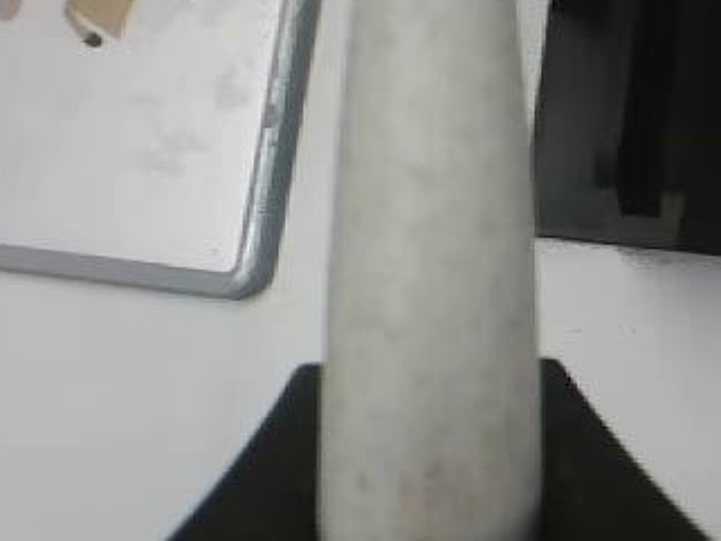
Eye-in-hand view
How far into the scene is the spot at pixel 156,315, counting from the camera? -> About 37.6 centimetres
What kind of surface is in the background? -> A plain white surface
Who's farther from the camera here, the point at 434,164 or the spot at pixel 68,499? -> The spot at pixel 68,499
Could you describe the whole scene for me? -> A long, pale grey object with faint smudges runs up the middle of the view, with dark, slanted shapes on both sides of its lower end. Behind it is a white surface, with a white panel edged in grey at the upper left and a dark, glossy rectangular thing at the upper right. A small tan item with a dark tip shows near the top left.
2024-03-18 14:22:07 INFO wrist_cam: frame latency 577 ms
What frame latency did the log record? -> 577 ms
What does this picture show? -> It shows a blurry, pale grey elongated object up close in front of a white surface, with a grey-edged white panel on one side and a dark rectangular item on the other.
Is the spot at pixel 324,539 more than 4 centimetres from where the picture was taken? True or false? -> True
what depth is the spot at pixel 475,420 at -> About 8.9 centimetres
